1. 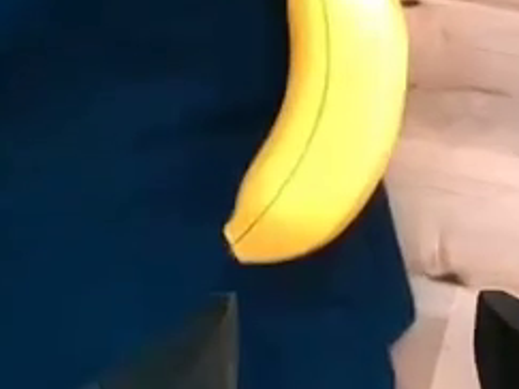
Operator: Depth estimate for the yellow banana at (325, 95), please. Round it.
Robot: 0.19 m.
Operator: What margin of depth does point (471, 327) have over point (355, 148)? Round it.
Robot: 0.04 m.
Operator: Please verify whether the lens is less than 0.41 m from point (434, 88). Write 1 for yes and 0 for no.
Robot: 1
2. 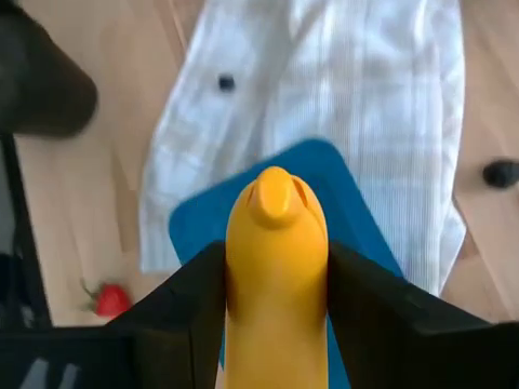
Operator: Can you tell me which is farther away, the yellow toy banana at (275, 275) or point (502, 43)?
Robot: Point (502, 43).
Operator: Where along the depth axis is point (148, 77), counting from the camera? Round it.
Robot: 0.36 m.
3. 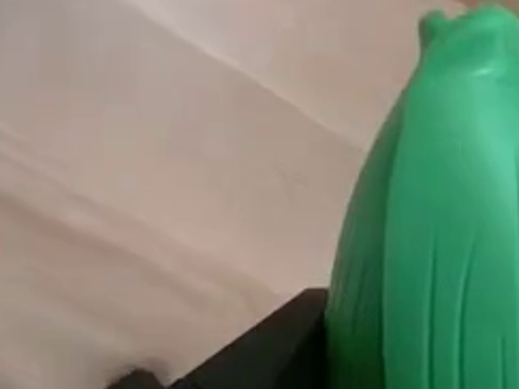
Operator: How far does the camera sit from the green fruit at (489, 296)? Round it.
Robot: 0.07 m.
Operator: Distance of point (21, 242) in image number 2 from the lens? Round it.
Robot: 0.37 m.
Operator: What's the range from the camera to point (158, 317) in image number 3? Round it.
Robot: 0.21 m.
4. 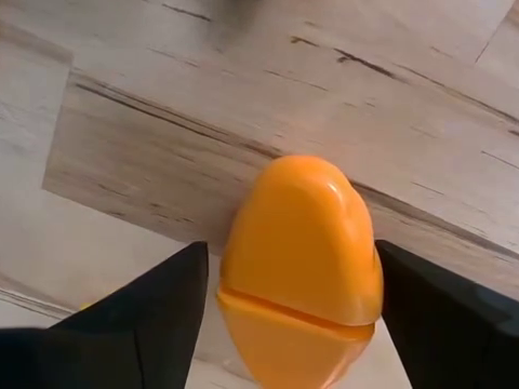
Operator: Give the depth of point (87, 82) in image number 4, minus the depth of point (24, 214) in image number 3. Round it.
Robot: -0.11 m.
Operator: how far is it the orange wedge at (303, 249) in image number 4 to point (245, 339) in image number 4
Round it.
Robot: 0.03 m.
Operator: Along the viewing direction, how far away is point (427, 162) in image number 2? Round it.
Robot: 0.26 m.
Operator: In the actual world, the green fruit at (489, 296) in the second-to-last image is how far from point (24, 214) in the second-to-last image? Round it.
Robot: 0.16 m.
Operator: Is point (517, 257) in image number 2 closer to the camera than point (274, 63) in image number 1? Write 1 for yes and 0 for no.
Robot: 0
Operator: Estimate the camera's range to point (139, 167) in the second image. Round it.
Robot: 0.35 m.
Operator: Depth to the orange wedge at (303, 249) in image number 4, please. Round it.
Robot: 0.08 m.
